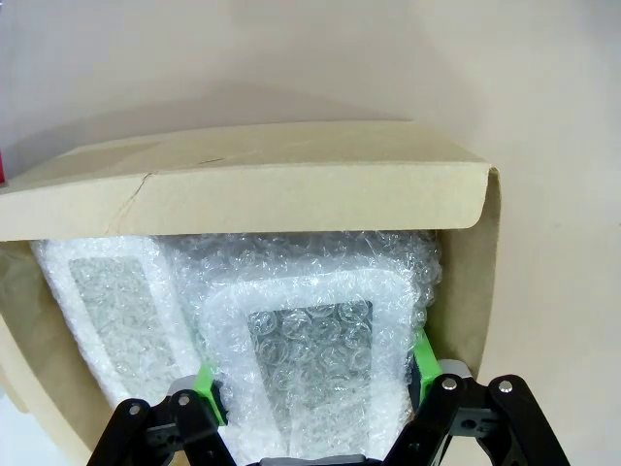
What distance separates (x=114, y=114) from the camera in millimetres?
154

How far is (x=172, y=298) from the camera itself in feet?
0.43

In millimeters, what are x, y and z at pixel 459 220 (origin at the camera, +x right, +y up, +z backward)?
(32, 4, -74)

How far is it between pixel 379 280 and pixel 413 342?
3.1 centimetres

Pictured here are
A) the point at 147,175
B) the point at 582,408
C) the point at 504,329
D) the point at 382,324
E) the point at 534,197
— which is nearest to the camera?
the point at 147,175

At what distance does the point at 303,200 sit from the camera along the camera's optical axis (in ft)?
0.24

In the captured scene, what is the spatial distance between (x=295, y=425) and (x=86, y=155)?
0.14 metres

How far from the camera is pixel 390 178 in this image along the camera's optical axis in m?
0.07

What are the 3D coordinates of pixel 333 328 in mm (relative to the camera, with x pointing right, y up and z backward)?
(6, -28, -109)

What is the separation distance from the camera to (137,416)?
0.286 feet

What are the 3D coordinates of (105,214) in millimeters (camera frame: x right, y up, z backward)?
(-52, 6, -78)

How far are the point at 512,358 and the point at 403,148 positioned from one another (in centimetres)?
20.6

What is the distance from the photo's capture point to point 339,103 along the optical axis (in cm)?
15.0

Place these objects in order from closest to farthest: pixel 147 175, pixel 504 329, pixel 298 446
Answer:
pixel 147 175 → pixel 298 446 → pixel 504 329

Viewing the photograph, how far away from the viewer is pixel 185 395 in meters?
0.10

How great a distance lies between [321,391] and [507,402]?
6.6 centimetres

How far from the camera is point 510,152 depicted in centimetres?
15.4

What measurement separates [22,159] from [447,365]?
0.835 feet

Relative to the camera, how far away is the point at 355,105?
0.15 metres

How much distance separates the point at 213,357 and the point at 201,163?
66 millimetres

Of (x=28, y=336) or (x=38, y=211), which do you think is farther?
(x=28, y=336)

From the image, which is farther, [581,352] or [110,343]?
[581,352]

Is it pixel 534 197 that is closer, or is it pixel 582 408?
pixel 534 197
